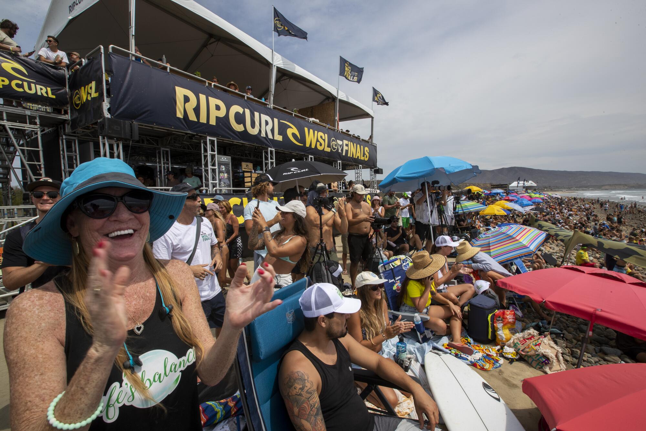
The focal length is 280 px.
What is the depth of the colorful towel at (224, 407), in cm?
208.8
